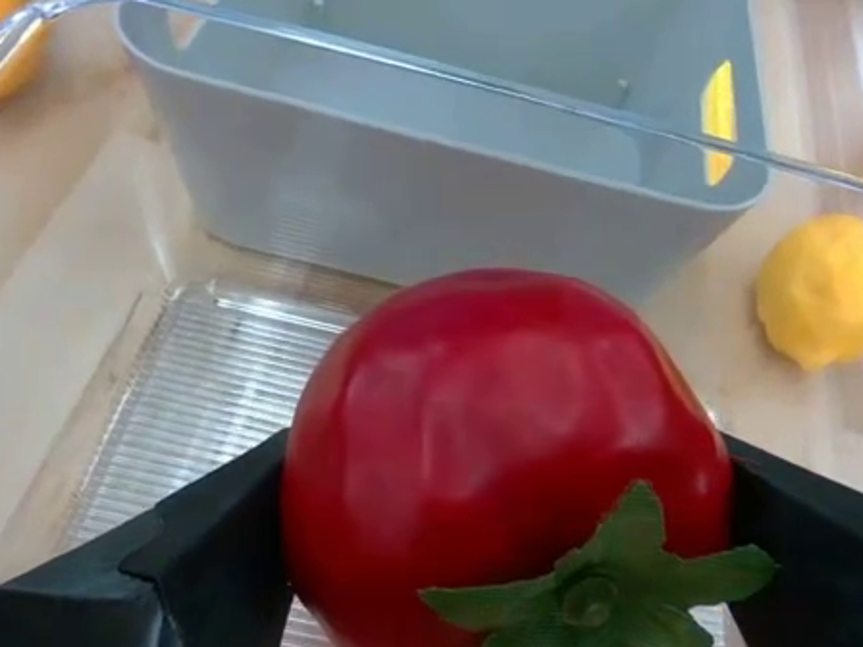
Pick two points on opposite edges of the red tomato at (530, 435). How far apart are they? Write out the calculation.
Real span ≈ 5.6 cm
Endpoints: (287, 555), (671, 366)
Span in the image = √((671 - 287)² + (555 - 366)²) = 428 px
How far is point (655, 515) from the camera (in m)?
0.067
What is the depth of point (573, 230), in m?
0.188
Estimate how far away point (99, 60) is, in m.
0.270
